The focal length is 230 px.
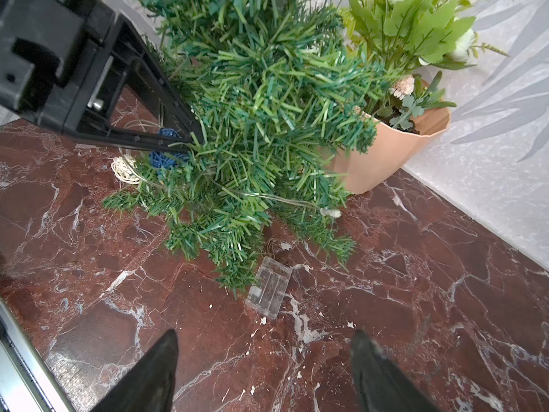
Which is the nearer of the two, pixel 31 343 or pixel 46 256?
pixel 31 343

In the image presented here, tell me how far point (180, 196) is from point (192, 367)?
0.801 ft

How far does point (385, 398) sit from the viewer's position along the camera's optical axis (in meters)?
0.07

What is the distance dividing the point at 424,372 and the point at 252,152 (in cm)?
42.6

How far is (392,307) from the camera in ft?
1.35

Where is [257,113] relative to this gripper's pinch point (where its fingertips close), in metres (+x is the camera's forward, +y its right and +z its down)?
(0.038, -0.006, -0.101)

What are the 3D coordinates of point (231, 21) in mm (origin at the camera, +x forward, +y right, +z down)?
(132, -25, -99)

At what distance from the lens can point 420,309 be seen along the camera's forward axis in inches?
16.56

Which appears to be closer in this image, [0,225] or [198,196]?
[198,196]

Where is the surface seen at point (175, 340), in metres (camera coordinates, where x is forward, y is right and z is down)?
(0.096, -0.043, 0.053)

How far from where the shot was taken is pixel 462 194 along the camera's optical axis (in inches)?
23.21

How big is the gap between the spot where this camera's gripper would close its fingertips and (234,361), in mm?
274

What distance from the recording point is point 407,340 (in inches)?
15.26

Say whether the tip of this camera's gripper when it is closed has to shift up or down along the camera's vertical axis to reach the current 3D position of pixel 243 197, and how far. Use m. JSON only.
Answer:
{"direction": "up", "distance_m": 0.057}

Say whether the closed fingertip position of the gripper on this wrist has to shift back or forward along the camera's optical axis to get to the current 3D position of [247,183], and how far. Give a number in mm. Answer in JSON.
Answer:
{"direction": "forward", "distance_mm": 75}

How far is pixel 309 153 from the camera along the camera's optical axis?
185 millimetres

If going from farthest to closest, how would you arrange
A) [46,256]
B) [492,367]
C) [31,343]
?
1. [492,367]
2. [46,256]
3. [31,343]

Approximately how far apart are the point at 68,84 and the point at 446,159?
2.252 feet

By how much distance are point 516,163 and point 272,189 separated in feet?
1.95

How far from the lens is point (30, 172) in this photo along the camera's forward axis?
1.261 feet

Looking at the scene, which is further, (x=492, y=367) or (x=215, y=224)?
(x=492, y=367)

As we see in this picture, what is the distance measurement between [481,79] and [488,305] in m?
0.40

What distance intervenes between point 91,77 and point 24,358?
358mm

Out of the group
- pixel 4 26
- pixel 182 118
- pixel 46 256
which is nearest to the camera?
pixel 4 26

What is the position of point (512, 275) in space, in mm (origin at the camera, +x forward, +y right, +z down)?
(504, 490, 134)

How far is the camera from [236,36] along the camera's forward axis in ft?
0.46

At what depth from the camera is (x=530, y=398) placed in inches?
15.23
